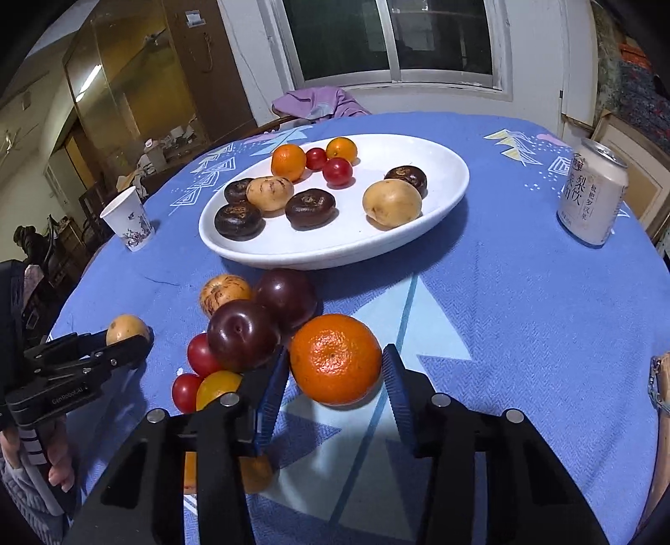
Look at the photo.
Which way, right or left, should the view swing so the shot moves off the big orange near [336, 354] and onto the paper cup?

left

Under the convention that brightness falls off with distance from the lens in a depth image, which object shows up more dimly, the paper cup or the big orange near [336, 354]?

the paper cup

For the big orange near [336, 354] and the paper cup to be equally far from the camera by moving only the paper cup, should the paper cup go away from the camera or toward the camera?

toward the camera

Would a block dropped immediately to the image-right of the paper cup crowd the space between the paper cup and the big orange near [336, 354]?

yes

